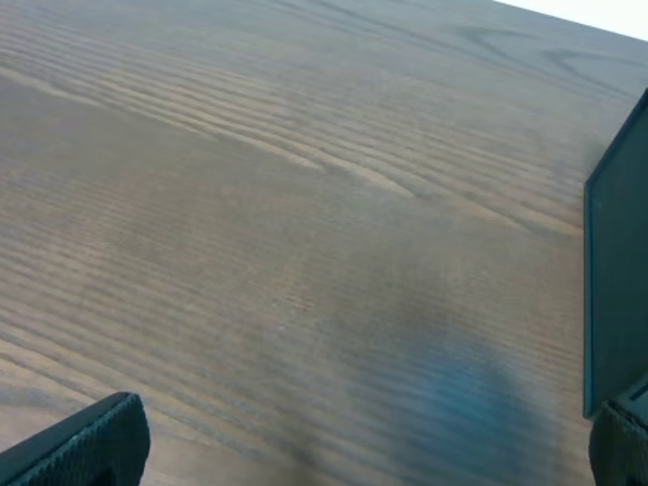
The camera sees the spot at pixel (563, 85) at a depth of 16.5 in.
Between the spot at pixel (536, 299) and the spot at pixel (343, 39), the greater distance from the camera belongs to the spot at pixel (343, 39).
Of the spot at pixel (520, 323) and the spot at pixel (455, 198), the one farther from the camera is the spot at pixel (455, 198).
